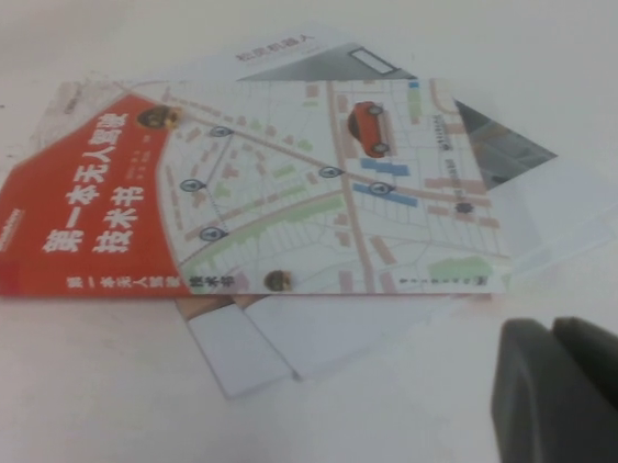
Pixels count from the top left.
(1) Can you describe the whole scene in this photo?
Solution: A book with a red section and a map-like design on its cover lies on a pale, whitish surface. Some printed papers or leaflets are spread out with it. A dark object, likely part of the gripper, shows at the lower right edge.
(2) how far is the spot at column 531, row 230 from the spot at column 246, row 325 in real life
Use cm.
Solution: Looks like 15.6 cm.
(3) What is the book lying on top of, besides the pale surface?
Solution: The book is lying on top of some printed papers or leaflets.
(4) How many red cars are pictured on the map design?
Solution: One red car
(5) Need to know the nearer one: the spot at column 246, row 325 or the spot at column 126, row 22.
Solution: the spot at column 246, row 325
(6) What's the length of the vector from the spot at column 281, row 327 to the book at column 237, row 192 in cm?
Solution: About 8.1 cm apart.
